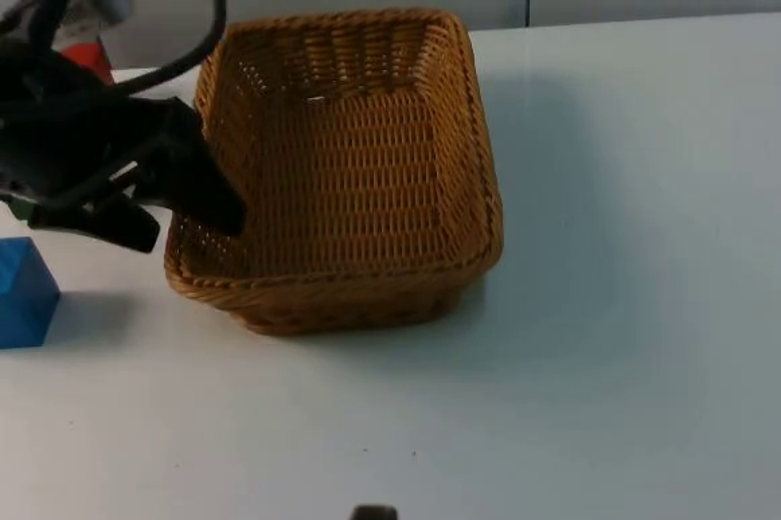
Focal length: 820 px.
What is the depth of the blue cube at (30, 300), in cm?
51.1
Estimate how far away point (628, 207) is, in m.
0.575
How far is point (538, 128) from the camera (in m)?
0.641
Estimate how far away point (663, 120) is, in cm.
63.8
